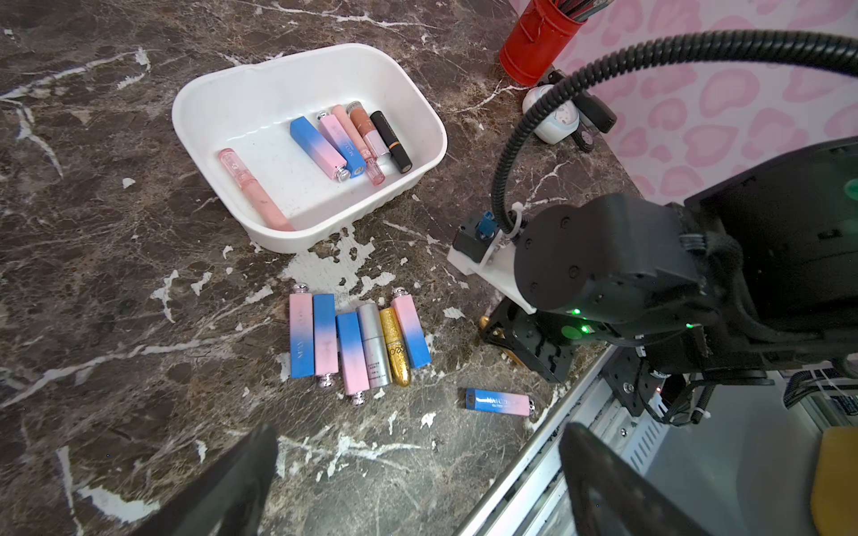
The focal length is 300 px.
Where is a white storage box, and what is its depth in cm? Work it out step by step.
Position in the image: (237, 106)
Edge pixels: (268, 60), (362, 216)
Span in the image = √((362 - 268)² + (216 - 60)²) = 182 px
Actual span ≈ 17.2 cm
Depth = focal length · actual span / span in the image = 300 · 17.2 / 182 = 28.4 cm
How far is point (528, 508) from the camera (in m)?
0.315
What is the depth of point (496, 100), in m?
0.518
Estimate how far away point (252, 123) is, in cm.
32.4
